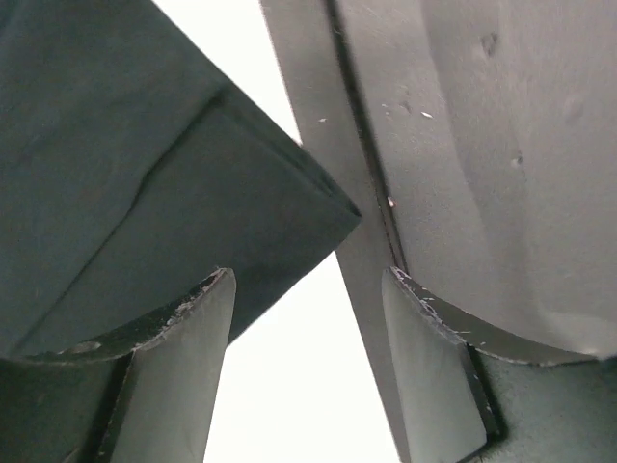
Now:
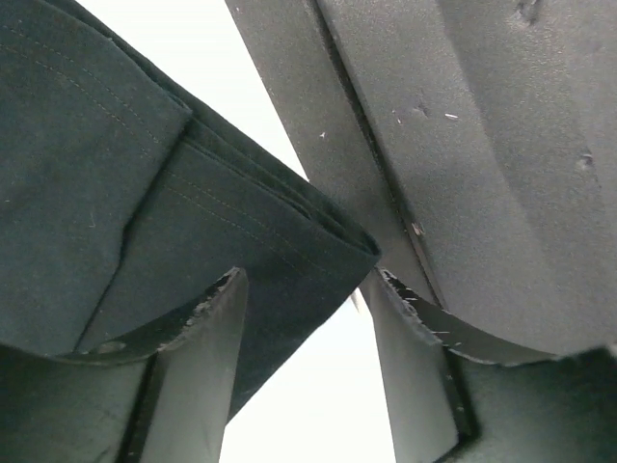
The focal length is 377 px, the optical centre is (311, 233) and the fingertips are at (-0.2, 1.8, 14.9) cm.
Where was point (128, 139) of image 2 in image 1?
[165, 97]
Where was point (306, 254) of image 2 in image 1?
[301, 212]
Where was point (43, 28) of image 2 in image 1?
out of view
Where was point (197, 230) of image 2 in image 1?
[208, 184]
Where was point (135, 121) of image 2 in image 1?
[174, 82]
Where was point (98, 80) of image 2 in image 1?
[148, 43]
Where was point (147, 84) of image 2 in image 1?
[190, 52]
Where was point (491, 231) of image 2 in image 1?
[447, 208]
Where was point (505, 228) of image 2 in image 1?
[457, 206]
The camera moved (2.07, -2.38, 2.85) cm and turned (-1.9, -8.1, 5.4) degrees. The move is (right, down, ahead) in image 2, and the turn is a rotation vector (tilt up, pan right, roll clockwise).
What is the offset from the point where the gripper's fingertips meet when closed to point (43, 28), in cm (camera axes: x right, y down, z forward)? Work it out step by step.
Same point in image 1: out of view, so can't triangulate
Depth ≈ 14.6 cm
Right of the camera = (x − centre x) × depth ÷ focal length = (43 − 311) × 14.6 ÷ 377 = -10.4 cm
Down from the camera = (y − centre y) × depth ÷ focal length = (28 − 233) × 14.6 ÷ 377 = -7.9 cm
Offset = (right, down, depth) − fingertips = (-10.4, -7.9, 14.6) − (-0.2, 1.8, 14.9) = (-10.2, -9.7, -0.3) cm
Would the fingertips close on that exact spot? no
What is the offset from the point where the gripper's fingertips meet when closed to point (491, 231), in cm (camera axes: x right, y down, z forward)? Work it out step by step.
Same point in image 1: (447, 208)
Lens distortion: small
Without the rotation = (447, 208) rotated by (1.9, 8.1, -5.4) degrees = (508, 177)
Parallax in y = 177 − 231 = -54 px
Pixels from centre = 177 − 233 = -56 px
Depth = (focal length × move down − pixels from centre × move ahead) ÷ parallax = (377 × (-2.38) − (-56) × 2.85) ÷ (-54) = (-897.26 − (-159.6)) ÷ (-54) = -737.66 ÷ (-54) = 13.7 cm
Right of the camera = (x − centre x) × depth ÷ focal length = (491 − 311) × 13.7 ÷ 377 = 6.5 cm
Down from the camera = (y − centre y) × depth ÷ focal length = (231 − 233) × 13.7 ÷ 377 = -0.1 cm
Offset = (right, down, depth) − fingertips = (6.5, -0.1, 13.7) − (-0.2, 1.8, 14.9) = (6.7, -1.9, -1.2) cm
Would the fingertips close on that exact spot? no
